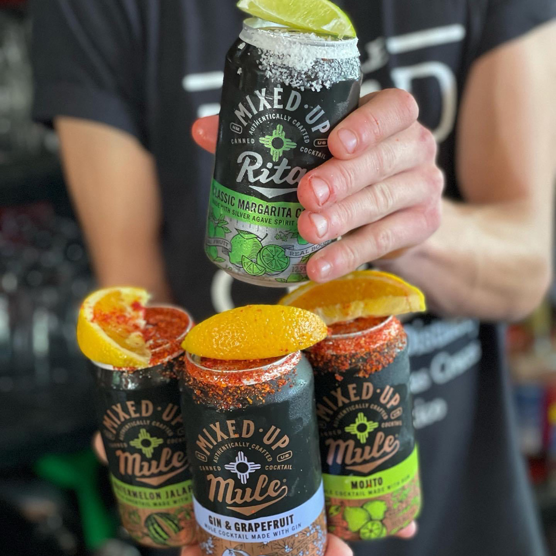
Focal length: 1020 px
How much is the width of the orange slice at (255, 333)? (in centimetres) From the image, the width of the orange slice at (255, 333) is estimated at 2.6cm.
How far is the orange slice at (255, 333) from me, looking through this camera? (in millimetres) The z-distance from the camera to the orange slice at (255, 333) is 497mm.
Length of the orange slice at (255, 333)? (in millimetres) Based on the photo, the length of the orange slice at (255, 333) is estimated at 70mm.
